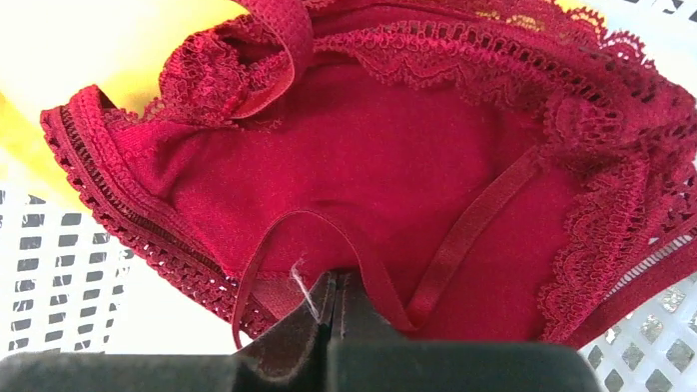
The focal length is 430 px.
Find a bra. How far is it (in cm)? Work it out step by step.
Pixel: (425, 135)
Edges: (56, 158), (693, 168)
Size in the image = √((693 - 56)² + (168 - 158)²) = 637 px
Physical size ≈ 17.9 cm
Distance = focal length × physical size / size in the image = 430 × 17.9 / 637 = 12.1 cm
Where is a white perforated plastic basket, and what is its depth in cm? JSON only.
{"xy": [687, 362], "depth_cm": 15.1}
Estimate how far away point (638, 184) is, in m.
0.12
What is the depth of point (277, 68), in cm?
12.2
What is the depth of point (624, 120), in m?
0.11
